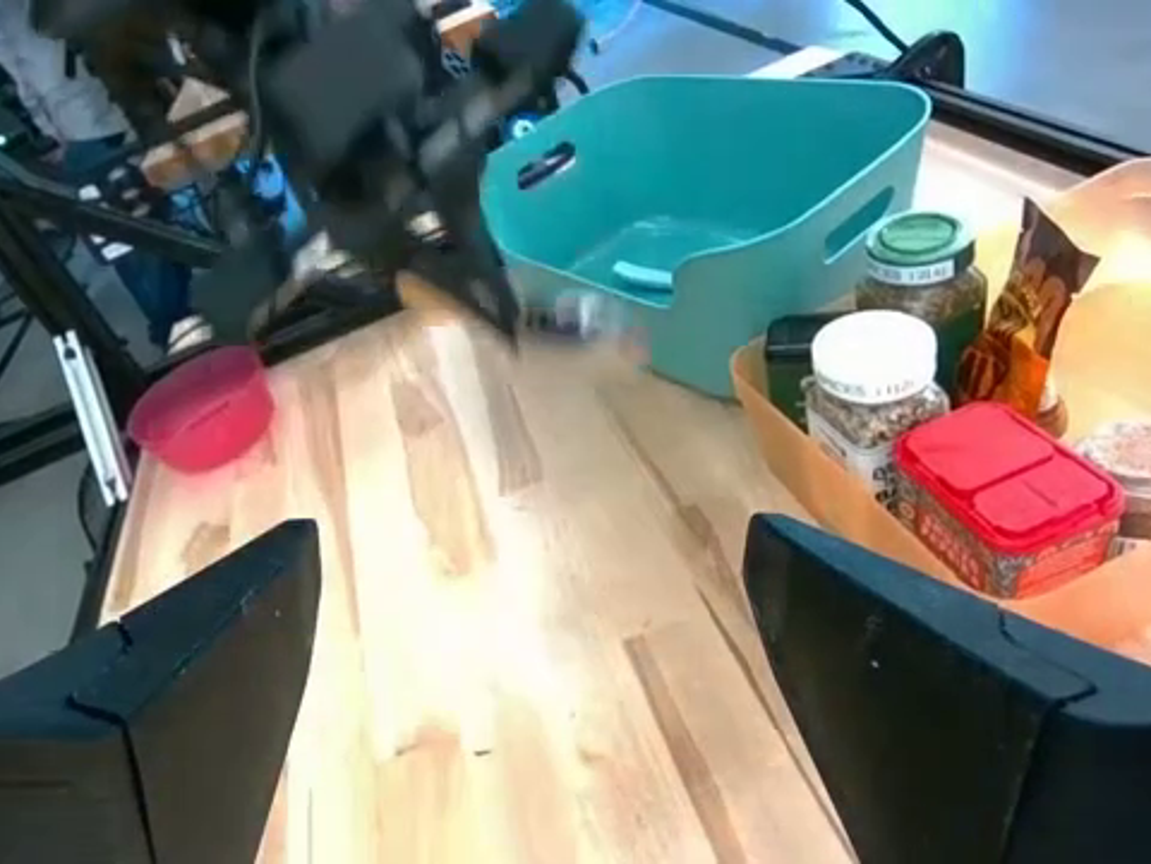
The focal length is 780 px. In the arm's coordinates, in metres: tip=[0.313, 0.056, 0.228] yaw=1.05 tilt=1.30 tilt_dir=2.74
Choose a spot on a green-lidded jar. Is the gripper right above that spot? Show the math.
Green-lidded jar: pixel (917, 260)
Spot straight below the gripper: below the picture
Error right in the picture ~ 0.142 m
Error up in the picture ~ 0.241 m
Picture right, in the arm's axes = (cos(yaw), sin(yaw)) = (cos(1.05), sin(1.05)) = (0.498, 0.867)
Picture up, in the arm's axes = (-sin(yaw), cos(yaw)) = (-0.867, 0.498)
Move = error right * picture right + error up * picture up = 0.142 * (0.498, 0.867) + 0.241 * (-0.867, 0.498) = (-0.138, 0.243) m
Goal = tip + move = (0.313, 0.056) + (-0.138, 0.243) = (0.175, 0.299) m
Distance to move = sqrt((-0.138)**2 + 0.243**2) = 0.279 m
Lined up (within 0.02 m)? 0.279 >= 0.02, so no
